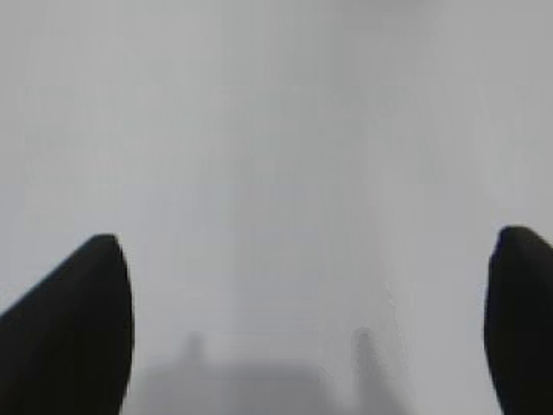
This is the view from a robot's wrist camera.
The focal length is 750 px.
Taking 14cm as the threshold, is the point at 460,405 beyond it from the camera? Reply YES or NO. YES
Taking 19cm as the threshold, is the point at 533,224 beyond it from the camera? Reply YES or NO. YES
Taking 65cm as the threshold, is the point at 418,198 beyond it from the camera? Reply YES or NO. NO
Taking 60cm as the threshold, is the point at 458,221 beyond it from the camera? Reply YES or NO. NO
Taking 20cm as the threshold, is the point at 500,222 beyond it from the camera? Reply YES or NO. YES
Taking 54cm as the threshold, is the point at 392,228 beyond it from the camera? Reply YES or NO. NO
